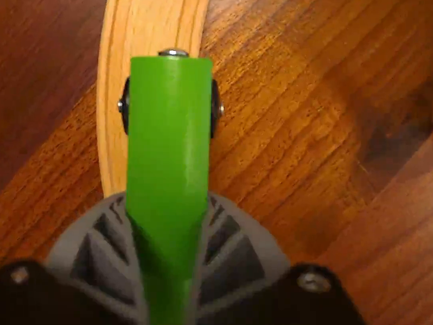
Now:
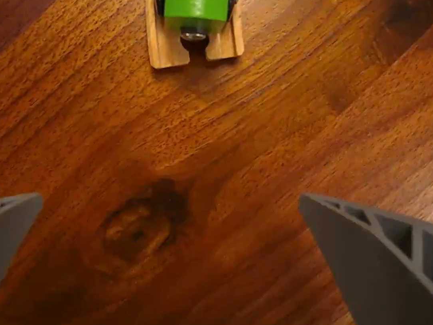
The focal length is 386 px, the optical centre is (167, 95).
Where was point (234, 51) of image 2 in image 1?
hidden
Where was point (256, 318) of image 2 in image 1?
out of view
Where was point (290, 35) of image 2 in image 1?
[260, 186]
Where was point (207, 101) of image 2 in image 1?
hidden
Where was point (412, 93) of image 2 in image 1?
[392, 227]
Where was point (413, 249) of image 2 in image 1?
on the gripper
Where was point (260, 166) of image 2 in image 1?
hidden
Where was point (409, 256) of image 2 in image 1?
on the gripper
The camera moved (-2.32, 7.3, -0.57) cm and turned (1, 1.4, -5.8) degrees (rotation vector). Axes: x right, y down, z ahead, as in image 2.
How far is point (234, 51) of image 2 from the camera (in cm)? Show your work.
In image 1: hidden, so can't triangulate
Depth: about 16.5 cm
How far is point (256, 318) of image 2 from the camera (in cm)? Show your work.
In image 1: out of view, so can't triangulate
Depth: about 17.7 cm
